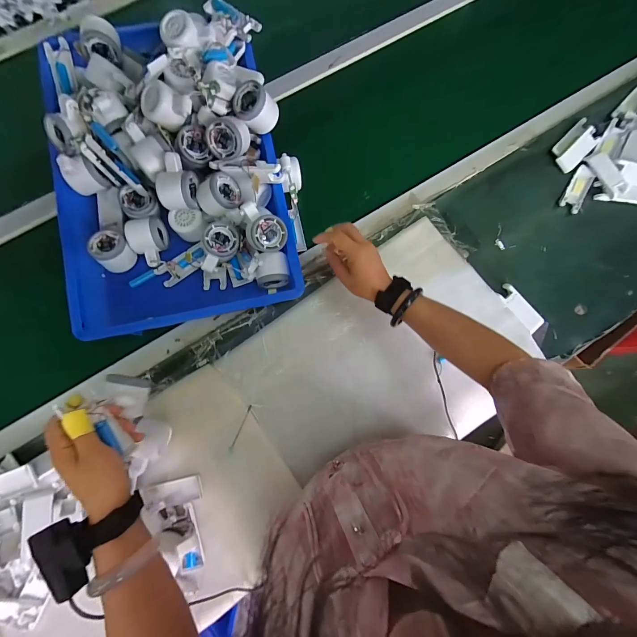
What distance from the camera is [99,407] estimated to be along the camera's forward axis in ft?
1.210

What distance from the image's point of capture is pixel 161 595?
1.123ft

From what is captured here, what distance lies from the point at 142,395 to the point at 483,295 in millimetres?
594

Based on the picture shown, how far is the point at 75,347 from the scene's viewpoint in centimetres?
62.6

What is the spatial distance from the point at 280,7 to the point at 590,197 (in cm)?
76.3

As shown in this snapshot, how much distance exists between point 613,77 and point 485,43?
280 mm

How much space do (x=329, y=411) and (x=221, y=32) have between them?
69.0 cm

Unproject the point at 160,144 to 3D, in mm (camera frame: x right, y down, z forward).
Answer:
(-247, -272, 472)

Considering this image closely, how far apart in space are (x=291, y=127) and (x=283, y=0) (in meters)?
0.234

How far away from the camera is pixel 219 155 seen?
49.4cm

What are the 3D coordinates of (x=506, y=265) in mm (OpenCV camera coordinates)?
(376, -105, 604)

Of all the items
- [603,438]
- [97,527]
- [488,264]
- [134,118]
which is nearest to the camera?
[603,438]

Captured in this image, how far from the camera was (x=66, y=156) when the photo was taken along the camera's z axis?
0.468m

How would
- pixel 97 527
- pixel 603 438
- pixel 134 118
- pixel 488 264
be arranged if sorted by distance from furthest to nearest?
1. pixel 488 264
2. pixel 134 118
3. pixel 97 527
4. pixel 603 438

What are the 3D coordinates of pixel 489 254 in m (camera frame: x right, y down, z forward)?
(0.340, -0.128, 0.601)

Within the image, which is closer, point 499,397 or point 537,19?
point 499,397

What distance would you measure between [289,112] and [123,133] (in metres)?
0.399

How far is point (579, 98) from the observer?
0.638m

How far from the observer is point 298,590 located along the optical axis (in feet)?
0.849

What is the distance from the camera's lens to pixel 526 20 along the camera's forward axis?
0.671 metres

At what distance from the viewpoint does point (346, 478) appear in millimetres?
343

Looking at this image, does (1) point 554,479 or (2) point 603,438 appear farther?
(2) point 603,438

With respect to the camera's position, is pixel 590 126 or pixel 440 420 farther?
pixel 590 126
